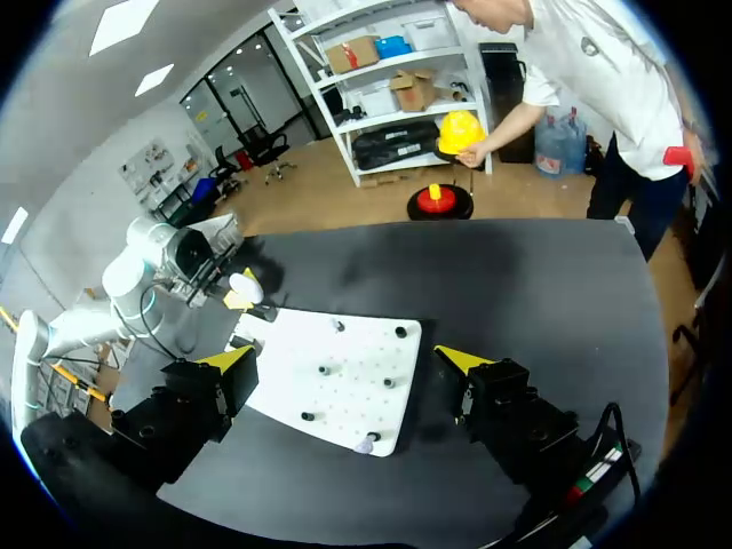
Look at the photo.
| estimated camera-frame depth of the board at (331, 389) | 254 millimetres |
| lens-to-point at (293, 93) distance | 3078 millimetres |
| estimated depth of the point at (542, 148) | 1196 millimetres |
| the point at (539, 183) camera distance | 1293 millimetres |
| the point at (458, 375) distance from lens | 77 millimetres |
